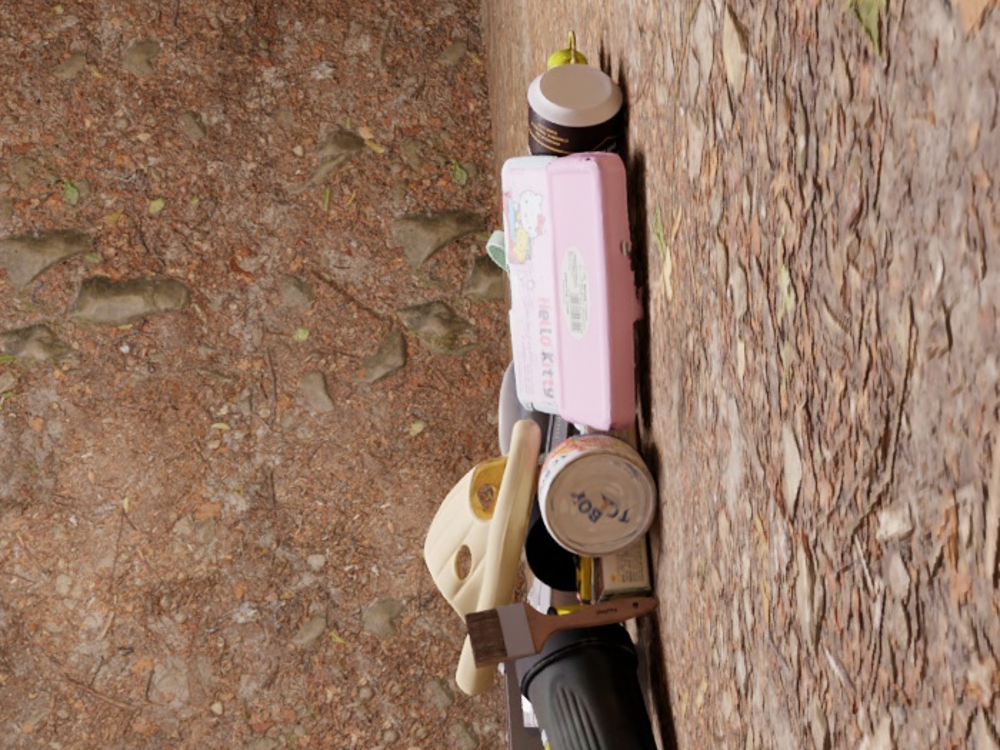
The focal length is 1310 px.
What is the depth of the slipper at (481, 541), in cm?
105.0
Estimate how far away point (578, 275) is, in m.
0.973
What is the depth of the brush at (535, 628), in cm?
97.4
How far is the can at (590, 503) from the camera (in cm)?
96.1
